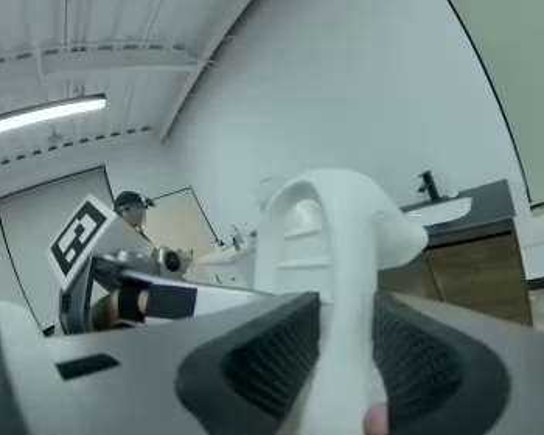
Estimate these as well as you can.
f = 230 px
How far is the surface at (453, 55) located from the dish @ (333, 243)?

About 126.9 centimetres, straight-line.

Relative to the surface at (292, 199), how far back does the surface at (221, 260) sit?

About 223.3 centimetres.

Using depth, how far is the surface at (305, 145) from the surface at (412, 109)?

My estimate is 82.0 centimetres.

From this vantage point, how far off is the surface at (305, 145)?

Maybe 164.0 centimetres.

What's the camera's distance to the dish @ (333, 243)?

10.8 centimetres, roughly.

